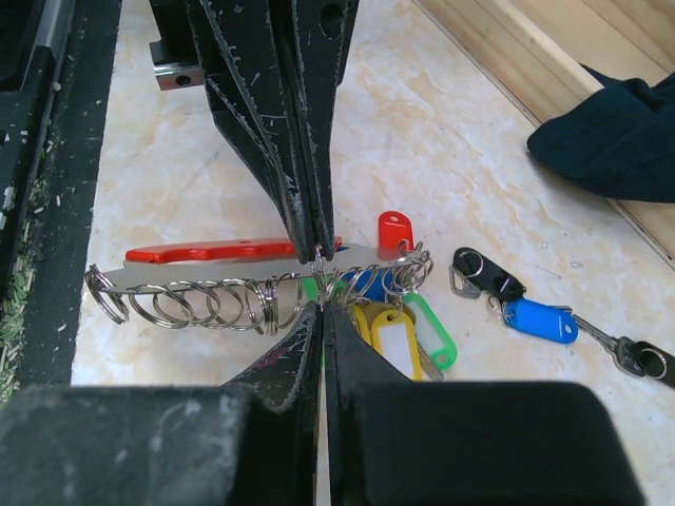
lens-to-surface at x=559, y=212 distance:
0.311 meters
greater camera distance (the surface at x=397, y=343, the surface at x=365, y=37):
the surface at x=365, y=37
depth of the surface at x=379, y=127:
0.318 meters
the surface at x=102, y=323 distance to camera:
0.207 meters
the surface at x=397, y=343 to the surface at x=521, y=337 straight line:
0.094 meters
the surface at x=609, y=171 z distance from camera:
0.278 meters
